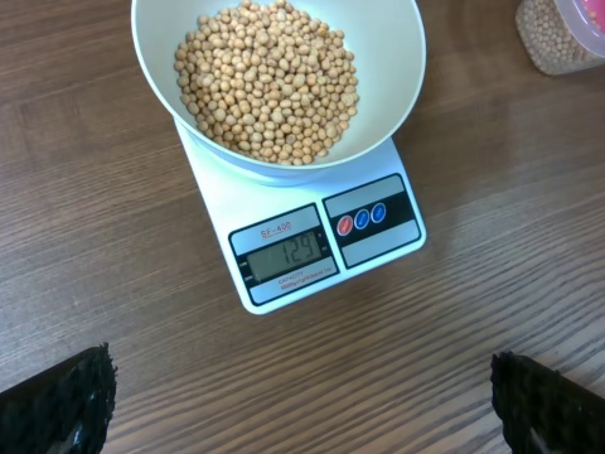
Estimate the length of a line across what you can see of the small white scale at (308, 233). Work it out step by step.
Physical span ≈ 14.9 cm
Opposite edges: (212, 221), (397, 153)
Apparent span = √((397 − 212)² + (221 − 153)²) = 197 px
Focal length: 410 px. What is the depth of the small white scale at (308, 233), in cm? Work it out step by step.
Depth = focal length × physical span ÷ apparent span = 410 × 14.9 ÷ 197 = 31.0 cm
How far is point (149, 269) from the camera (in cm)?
29.0
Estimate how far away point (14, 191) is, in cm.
28.0
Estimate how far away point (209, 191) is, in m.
0.285
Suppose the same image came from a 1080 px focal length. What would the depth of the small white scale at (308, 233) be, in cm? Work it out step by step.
Depth = focal length × physical span ÷ apparent span = 1080 × 14.9 ÷ 197 = 81.7 cm
